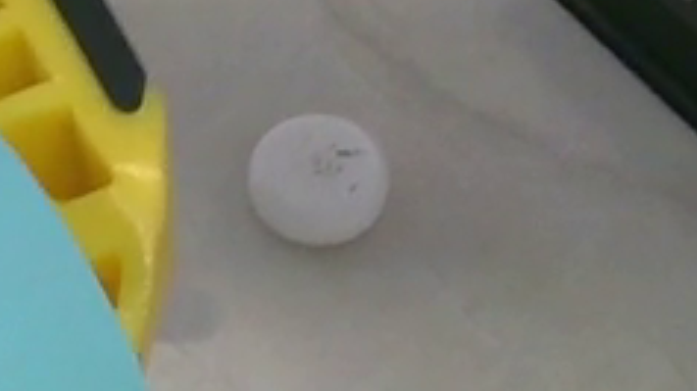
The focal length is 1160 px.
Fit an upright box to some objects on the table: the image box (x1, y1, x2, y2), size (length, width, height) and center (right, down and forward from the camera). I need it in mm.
white round disc: [250, 115, 388, 247], [44, 44, 21], [-11, -4, 414] mm

